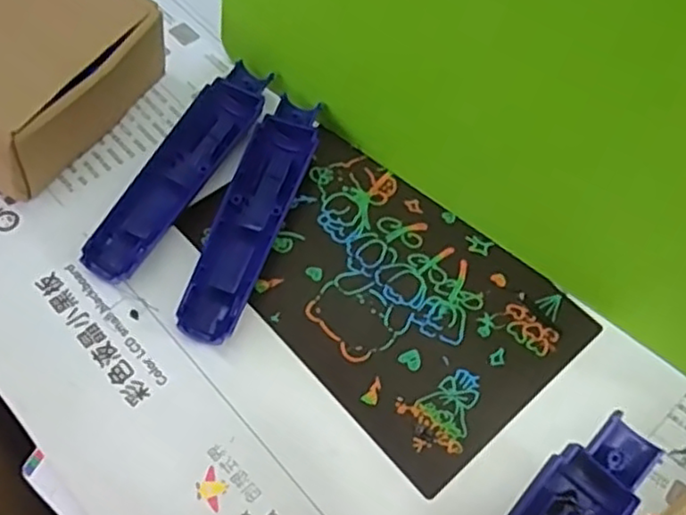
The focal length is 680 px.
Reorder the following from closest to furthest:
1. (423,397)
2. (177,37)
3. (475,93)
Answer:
(423,397), (475,93), (177,37)

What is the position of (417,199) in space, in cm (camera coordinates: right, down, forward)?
(4.6, -3.6, 42.3)

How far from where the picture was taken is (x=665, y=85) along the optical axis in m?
0.42

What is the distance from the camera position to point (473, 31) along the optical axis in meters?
0.41

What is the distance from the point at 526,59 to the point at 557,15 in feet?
0.10

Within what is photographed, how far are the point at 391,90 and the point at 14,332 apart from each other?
0.25m

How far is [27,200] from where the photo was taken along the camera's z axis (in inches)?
15.50

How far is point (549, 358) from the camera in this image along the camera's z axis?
379 mm

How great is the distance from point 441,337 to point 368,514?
0.10 metres

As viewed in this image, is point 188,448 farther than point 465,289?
No

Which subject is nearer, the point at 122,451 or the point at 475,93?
the point at 122,451

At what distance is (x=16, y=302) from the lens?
14.22 inches

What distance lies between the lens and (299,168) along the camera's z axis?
405 mm

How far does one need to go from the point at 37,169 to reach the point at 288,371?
18.0 cm

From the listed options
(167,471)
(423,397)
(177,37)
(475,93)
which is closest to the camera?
(167,471)

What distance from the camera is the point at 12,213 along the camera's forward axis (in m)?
0.39

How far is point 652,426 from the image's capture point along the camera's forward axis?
36.5 cm

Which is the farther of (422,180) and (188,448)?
(422,180)

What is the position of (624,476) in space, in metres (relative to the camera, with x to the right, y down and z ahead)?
(0.109, 0.085, 0.265)

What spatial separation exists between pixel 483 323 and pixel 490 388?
0.04 m

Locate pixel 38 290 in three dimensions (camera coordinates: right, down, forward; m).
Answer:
(-0.164, 0.018, 0.364)

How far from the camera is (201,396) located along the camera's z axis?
0.35 metres

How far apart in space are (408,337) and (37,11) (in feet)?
0.90
